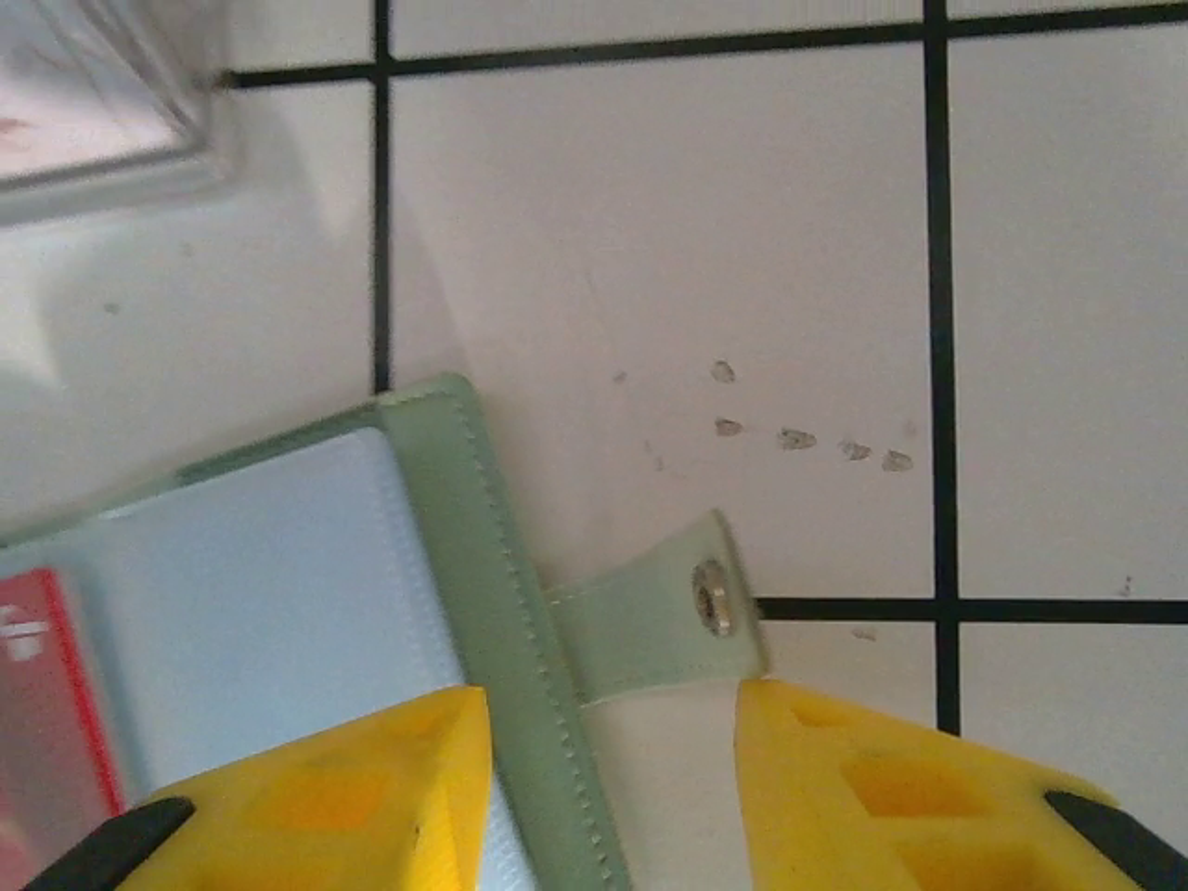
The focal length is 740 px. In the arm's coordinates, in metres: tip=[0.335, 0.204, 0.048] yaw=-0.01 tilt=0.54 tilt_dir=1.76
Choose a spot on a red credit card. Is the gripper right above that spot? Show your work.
Red credit card: pixel (60, 774)
Going straight down, the gripper lands at: (632, 663)
Offset right in the image ≈ -0.103 m
Offset up in the image ≈ -0.019 m
Image right, in the arm's axes = (cos(yaw), sin(yaw)) = (cos(-0.01), sin(-0.01)) = (1.000, -0.010)
Image up, in the arm's axes = (-sin(yaw), cos(yaw)) = (0.010, 1.000)
Move = offset right × image right + offset up × image up = -0.103 × (1.000, -0.010) + (-0.019) × (0.010, 1.000) = (-0.103, -0.018) m
New position = tip + move = (0.335, 0.204) + (-0.103, -0.018) = (0.232, 0.186) m
Length of the move = √((-0.103)² + (-0.018)²) = 0.105 m
Lined up (within 0.02 m)? 0.105 ≥ 0.02, so no
